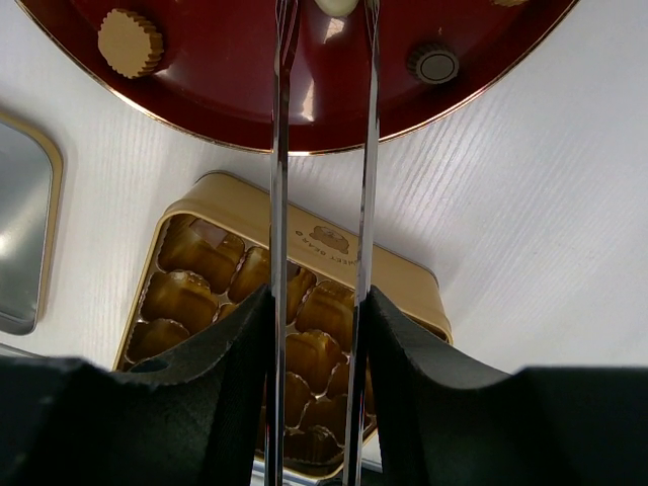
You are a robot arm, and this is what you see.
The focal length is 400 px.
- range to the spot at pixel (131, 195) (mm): 262
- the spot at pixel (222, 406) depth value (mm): 68
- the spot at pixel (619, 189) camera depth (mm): 234
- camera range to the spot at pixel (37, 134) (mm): 240
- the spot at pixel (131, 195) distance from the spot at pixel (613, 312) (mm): 342
